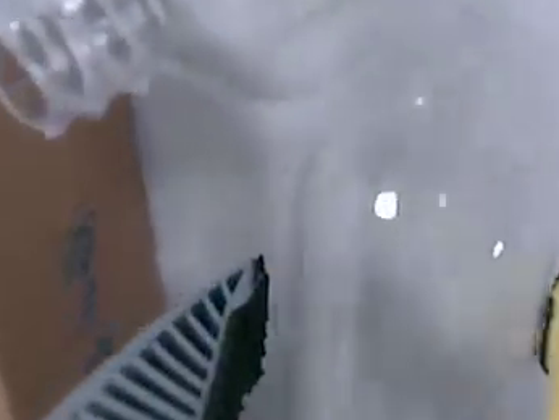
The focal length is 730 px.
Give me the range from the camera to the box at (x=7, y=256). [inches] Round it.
It's about 4in away.

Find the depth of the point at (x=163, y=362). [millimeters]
That's 104mm.

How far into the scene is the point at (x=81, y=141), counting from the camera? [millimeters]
The point at (x=81, y=141) sits about 132mm away.

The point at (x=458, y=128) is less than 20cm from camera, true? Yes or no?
Yes

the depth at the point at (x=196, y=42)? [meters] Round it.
It's about 0.15m away.

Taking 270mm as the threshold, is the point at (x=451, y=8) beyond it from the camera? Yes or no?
No

